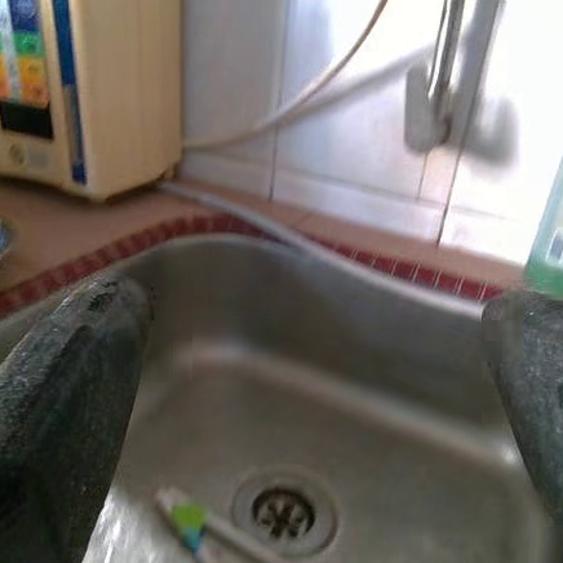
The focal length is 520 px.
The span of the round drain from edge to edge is 8.7cm.
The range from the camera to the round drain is 43.0cm.
